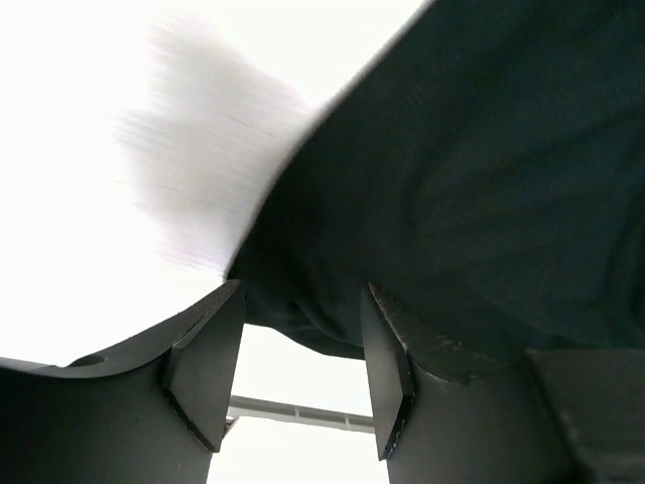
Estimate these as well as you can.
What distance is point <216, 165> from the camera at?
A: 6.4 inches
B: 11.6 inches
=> A: 6.4 inches
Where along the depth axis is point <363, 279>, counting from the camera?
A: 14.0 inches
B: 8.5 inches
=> B: 8.5 inches
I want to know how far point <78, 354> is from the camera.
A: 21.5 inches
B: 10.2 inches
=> B: 10.2 inches
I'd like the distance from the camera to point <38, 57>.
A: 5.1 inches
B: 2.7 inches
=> A: 5.1 inches
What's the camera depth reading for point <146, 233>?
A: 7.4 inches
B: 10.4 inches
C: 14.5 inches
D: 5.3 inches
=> A: 7.4 inches
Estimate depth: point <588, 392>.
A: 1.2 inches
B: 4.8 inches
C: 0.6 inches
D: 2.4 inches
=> A: 1.2 inches
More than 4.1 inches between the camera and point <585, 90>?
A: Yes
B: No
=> A: Yes
